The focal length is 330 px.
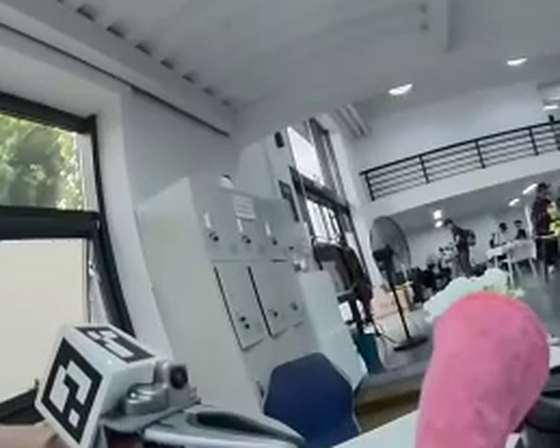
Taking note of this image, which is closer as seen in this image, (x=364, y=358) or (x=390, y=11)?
(x=390, y=11)

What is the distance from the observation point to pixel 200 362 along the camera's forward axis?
1.734 m

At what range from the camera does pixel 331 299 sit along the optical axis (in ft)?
9.130

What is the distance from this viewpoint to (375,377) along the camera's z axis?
2.592 metres

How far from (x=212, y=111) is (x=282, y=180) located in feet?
4.177

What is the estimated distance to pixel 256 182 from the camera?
3452mm

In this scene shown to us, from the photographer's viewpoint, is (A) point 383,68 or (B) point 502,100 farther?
(B) point 502,100

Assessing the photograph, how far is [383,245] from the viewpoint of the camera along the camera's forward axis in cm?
348.3

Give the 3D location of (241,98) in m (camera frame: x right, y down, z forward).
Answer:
(-0.379, -1.086, 3.113)

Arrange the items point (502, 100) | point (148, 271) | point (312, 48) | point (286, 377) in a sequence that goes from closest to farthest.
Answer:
1. point (286, 377)
2. point (148, 271)
3. point (312, 48)
4. point (502, 100)

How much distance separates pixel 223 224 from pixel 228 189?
0.268 meters

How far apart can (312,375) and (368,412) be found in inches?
33.74

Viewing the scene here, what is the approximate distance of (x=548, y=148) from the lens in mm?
3685

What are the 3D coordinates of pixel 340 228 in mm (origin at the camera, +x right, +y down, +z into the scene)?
(844, 47, 4808)

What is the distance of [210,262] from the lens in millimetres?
1735

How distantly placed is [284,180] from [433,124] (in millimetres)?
2282

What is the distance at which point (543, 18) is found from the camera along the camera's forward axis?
2.061 metres

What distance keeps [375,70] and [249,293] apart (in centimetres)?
202.4

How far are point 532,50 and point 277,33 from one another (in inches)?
79.00

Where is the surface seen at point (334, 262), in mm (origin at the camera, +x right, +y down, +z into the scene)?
(621, 452, 3958)

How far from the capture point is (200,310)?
1743 millimetres

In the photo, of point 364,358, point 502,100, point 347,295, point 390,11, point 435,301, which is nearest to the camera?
point 435,301

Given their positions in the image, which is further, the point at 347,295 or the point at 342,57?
the point at 347,295
